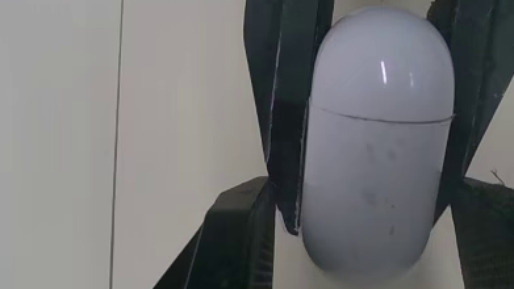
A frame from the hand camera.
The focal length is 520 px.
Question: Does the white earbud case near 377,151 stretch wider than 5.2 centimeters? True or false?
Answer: false

